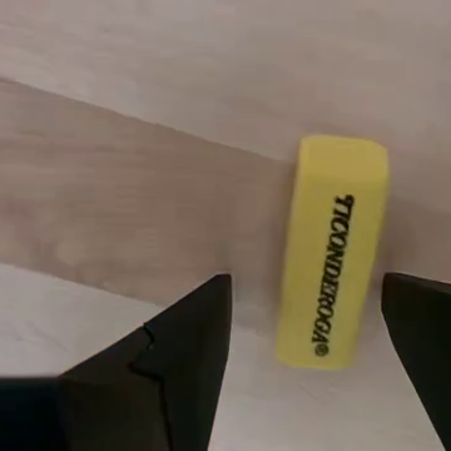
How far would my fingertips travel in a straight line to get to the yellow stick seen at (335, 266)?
about 0.014 metres
